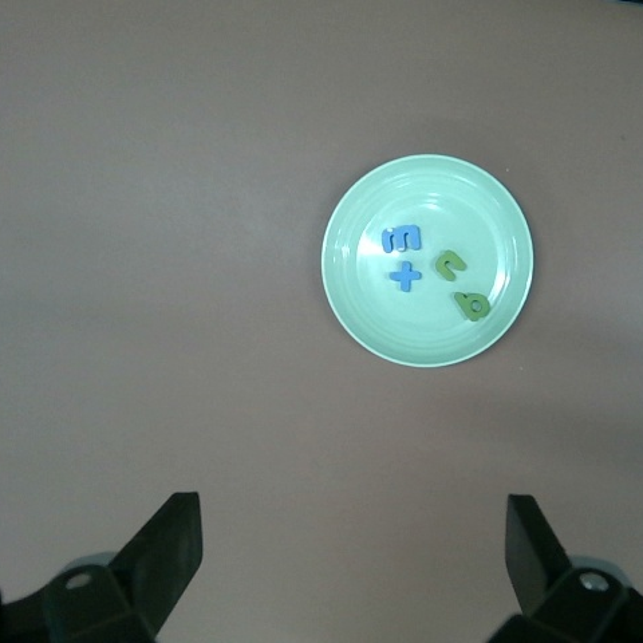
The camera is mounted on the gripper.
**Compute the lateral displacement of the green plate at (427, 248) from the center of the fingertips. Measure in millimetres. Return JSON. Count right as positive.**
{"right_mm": 51}

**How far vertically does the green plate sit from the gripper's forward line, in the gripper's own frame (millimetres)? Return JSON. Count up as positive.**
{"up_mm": 109}

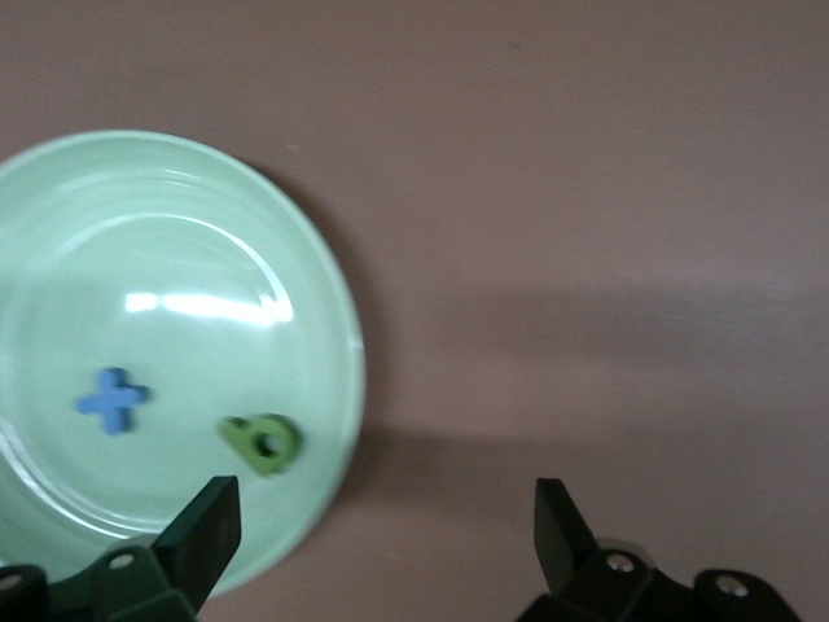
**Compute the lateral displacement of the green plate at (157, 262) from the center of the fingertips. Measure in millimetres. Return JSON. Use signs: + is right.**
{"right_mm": -109}

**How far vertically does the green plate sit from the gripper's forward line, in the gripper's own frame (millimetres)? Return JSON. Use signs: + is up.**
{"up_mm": 81}

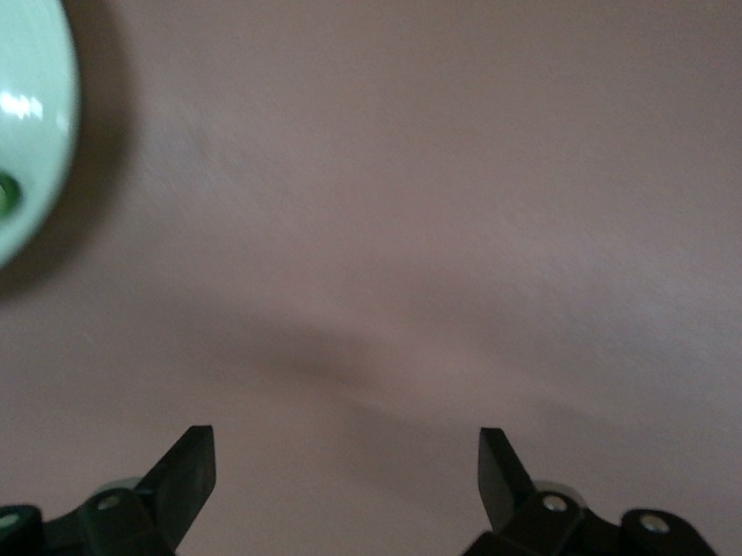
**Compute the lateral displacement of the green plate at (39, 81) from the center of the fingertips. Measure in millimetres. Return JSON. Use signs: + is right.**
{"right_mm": -136}

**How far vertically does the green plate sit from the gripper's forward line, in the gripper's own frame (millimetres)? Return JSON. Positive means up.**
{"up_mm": 147}

